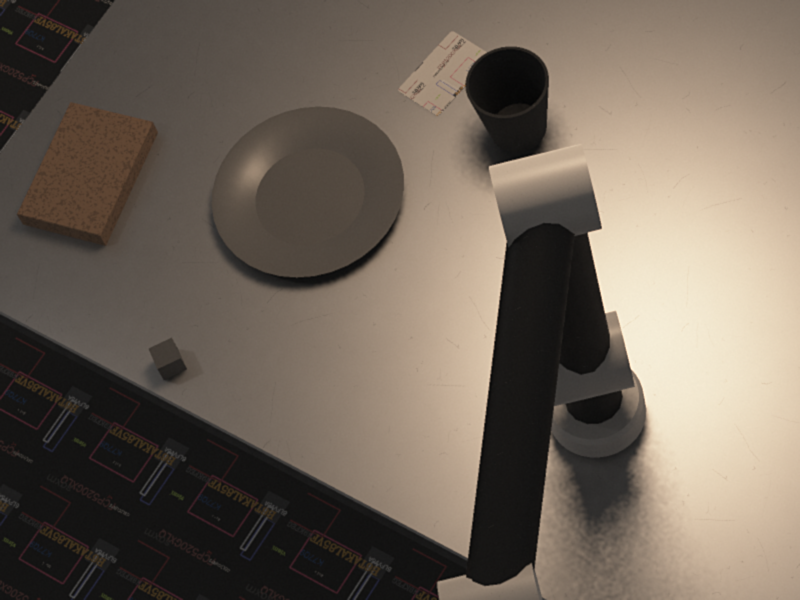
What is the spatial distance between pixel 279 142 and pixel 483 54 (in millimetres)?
223

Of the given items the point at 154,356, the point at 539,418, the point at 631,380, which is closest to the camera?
the point at 539,418

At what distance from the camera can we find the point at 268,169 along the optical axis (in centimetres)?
253.0

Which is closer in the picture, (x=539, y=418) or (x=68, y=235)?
(x=539, y=418)

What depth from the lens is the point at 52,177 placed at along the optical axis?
254.7 centimetres

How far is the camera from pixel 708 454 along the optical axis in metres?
2.312

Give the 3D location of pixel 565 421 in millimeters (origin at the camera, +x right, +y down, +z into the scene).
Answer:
(150, 110, 2313)

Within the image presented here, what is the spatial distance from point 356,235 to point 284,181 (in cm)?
10.3

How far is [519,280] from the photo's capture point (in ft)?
6.479

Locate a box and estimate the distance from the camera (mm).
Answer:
(87, 173), 2542 mm

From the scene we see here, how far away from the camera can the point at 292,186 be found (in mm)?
2516

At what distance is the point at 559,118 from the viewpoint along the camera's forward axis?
8.217ft

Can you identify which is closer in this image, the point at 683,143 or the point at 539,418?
the point at 539,418

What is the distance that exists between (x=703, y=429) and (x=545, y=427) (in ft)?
1.279

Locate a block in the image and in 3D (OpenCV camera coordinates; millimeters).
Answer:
(167, 358), at (-221, 56, 2426)

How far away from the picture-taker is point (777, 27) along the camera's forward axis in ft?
8.236

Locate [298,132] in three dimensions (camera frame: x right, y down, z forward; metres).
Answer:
(-0.101, -0.166, 2.536)

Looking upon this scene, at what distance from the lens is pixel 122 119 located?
2.565 meters

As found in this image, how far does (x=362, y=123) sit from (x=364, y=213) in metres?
0.098
